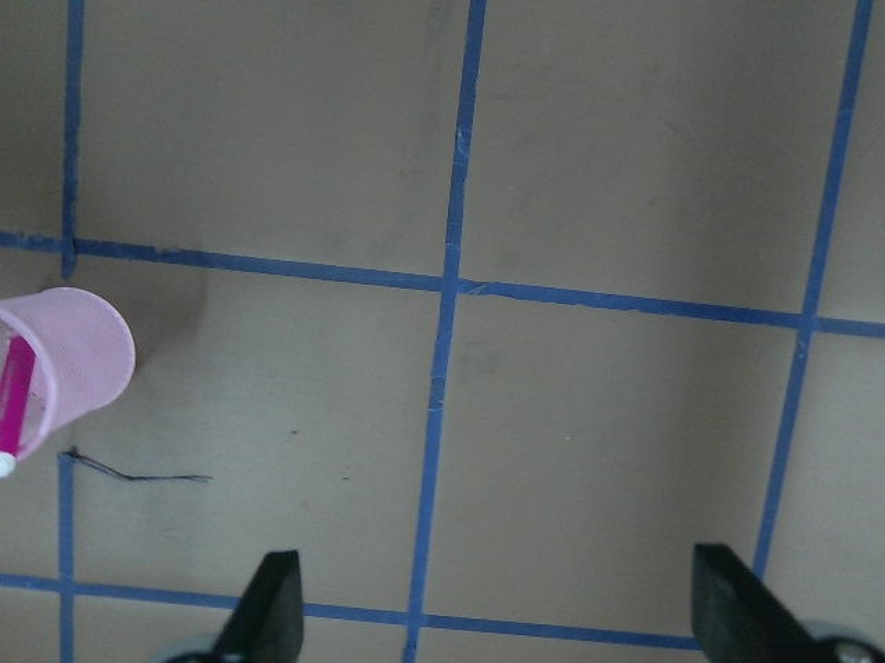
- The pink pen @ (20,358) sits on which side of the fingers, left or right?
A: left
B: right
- A
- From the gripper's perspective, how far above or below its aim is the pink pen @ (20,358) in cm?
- Up by 2.0 cm.
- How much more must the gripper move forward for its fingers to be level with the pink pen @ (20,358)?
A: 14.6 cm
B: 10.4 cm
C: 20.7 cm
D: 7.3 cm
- C
